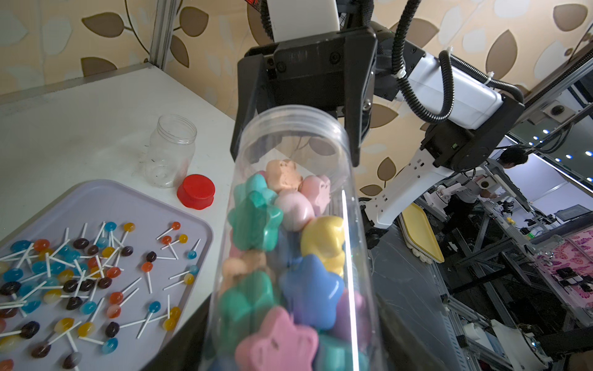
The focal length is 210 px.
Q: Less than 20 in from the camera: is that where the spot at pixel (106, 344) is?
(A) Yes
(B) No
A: A
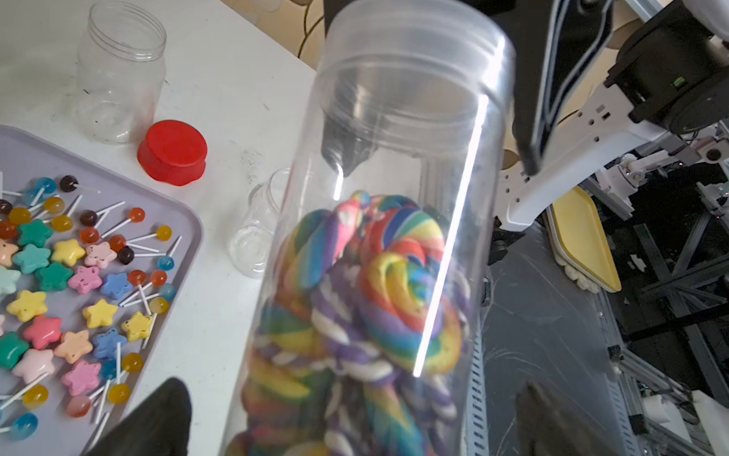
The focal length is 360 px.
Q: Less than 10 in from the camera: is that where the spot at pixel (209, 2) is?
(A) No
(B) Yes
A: A
